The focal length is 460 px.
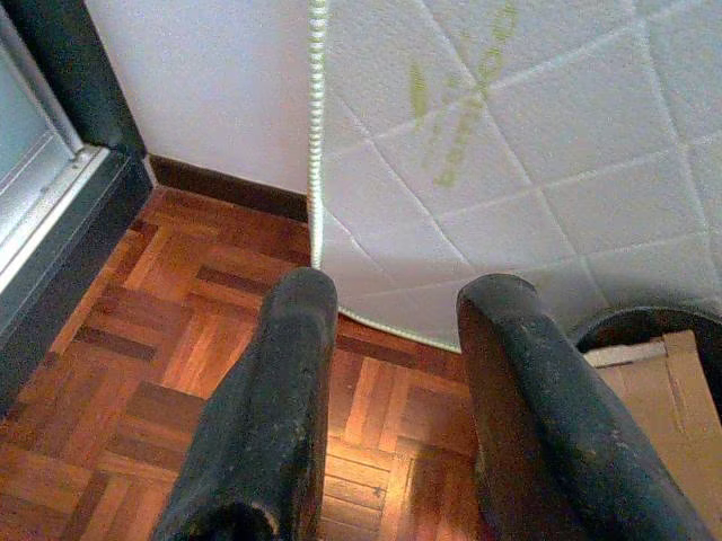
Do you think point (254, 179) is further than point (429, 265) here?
Yes

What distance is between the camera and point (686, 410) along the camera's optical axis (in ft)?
1.596

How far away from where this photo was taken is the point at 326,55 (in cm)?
33.5

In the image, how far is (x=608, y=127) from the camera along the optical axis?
324 mm

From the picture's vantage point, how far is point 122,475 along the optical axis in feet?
1.938

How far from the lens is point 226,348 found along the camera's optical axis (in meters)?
0.695

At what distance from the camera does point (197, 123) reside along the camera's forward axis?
673 millimetres

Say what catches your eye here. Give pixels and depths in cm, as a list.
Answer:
- parquet floor (135, 372): 66.3 cm

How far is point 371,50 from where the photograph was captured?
32.2 centimetres

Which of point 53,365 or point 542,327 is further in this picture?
point 53,365

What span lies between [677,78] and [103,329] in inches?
29.51

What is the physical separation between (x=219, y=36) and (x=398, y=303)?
0.395 m

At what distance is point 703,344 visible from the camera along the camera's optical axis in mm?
473

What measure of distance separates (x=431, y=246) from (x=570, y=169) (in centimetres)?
16.9

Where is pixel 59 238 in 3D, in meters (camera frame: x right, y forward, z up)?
(-0.446, 0.659, 0.044)

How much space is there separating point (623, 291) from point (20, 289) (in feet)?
2.464

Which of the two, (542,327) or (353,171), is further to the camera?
(353,171)

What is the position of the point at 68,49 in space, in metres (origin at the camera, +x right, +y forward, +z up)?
(-0.374, 0.570, 0.276)
